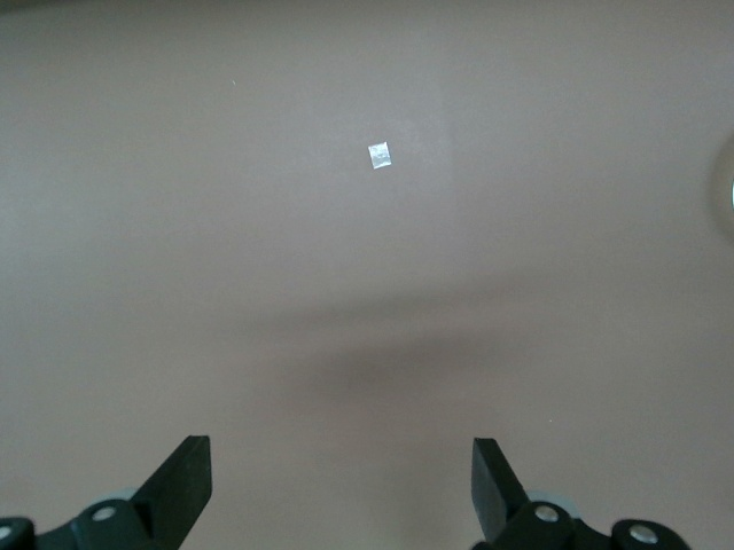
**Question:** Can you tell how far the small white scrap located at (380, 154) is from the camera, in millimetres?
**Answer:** 577 mm

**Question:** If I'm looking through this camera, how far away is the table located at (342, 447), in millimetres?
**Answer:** 643 mm

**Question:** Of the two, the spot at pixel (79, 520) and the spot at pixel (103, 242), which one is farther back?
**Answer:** the spot at pixel (103, 242)

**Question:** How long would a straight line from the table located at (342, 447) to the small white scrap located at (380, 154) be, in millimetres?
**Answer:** 415 mm

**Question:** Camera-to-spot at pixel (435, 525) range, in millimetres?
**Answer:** 656 mm

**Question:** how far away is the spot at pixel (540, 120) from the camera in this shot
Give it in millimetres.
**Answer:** 563 mm

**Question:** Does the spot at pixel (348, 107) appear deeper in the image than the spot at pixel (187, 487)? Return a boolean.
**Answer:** true

